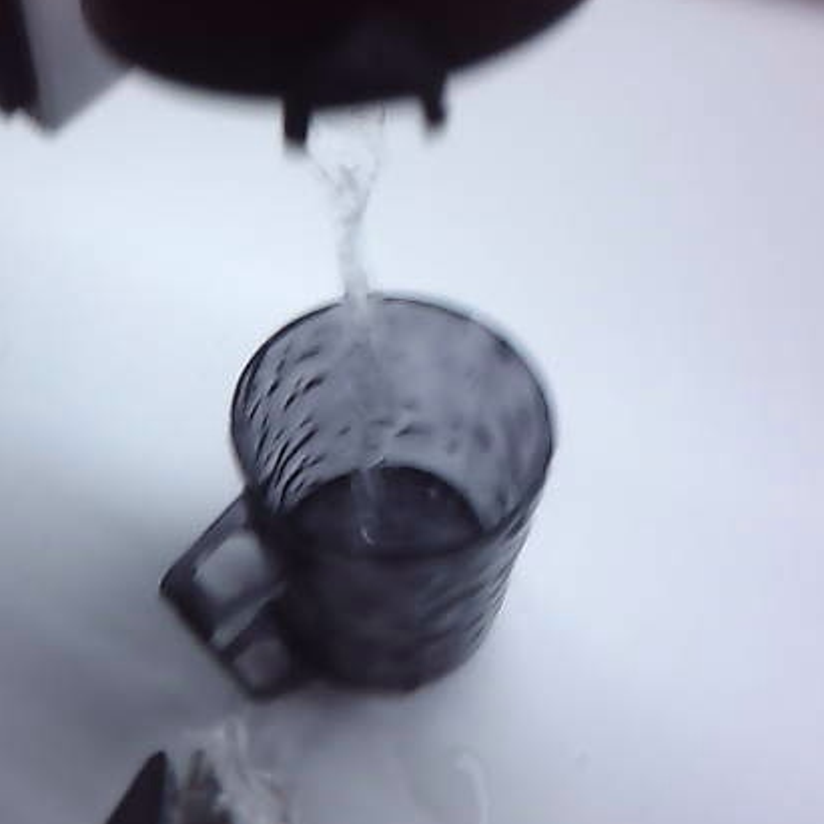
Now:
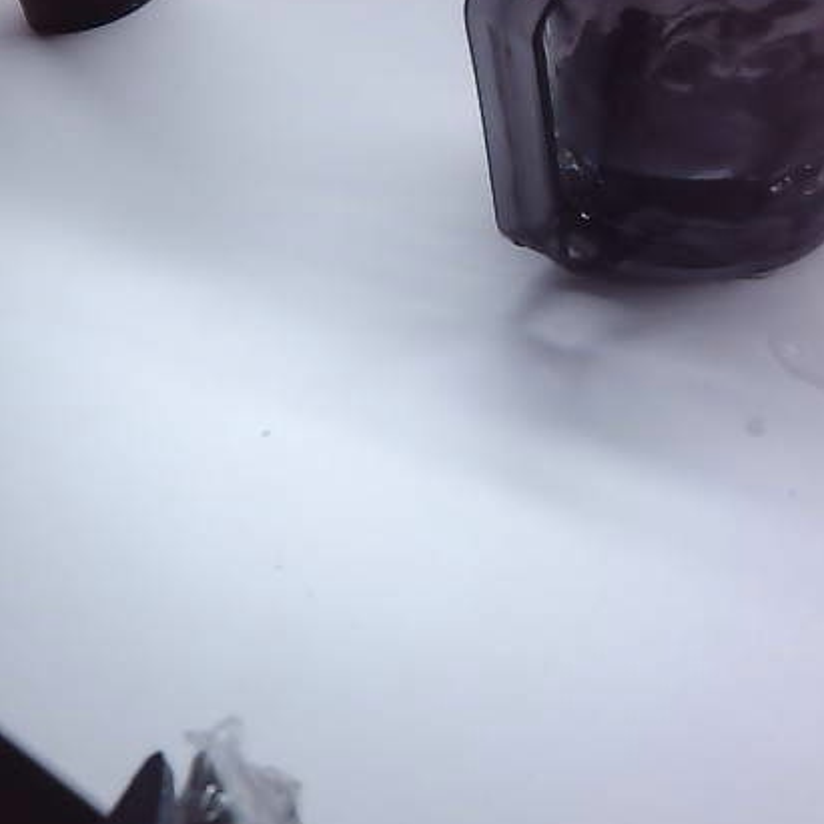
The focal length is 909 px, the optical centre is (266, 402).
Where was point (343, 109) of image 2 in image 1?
[139, 431]
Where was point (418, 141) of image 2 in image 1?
[195, 486]
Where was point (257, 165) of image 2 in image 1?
[57, 487]
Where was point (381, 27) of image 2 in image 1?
[184, 331]
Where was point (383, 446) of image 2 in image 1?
out of view
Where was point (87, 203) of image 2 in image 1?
out of view
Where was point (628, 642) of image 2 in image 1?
out of view
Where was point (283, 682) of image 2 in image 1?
out of view
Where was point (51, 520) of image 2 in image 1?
out of view
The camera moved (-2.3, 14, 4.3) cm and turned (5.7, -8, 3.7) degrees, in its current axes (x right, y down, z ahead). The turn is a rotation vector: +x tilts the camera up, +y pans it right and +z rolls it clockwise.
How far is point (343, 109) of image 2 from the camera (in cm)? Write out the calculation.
In image 1: (139, 431)
Lens distortion: small
With the camera's turn undone = (139, 431) rotated by (-5.7, 8, -3.7) degrees = (271, 526)
Shift in y = 526 - 109 = 417 px
Pixels from centre = 526 - 402 = 124 px
Depth = (focal length * move down - pixels from centre * move ahead) / shift = (909 * 14 - 124 * 4.3) / 417 = (12726 - 533.2) / 417 = 12192.8 / 417 = 29.2 cm
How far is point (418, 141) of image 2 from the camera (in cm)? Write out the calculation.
In image 1: (195, 486)
Lens distortion: small
With the camera's turn undone = (195, 486) rotated by (-5.7, 8, -3.7) degrees = (331, 579)
Shift in y = 579 - 141 = 438 px
Pixels from centre = 579 - 402 = 177 px
Depth = (focal length * move down - pixels from centre * move ahead) / shift = (909 * 14 - 177 * 4.3) / 438 = (12726 - 761.1) / 438 = 11964.9 / 438 = 27.3 cm
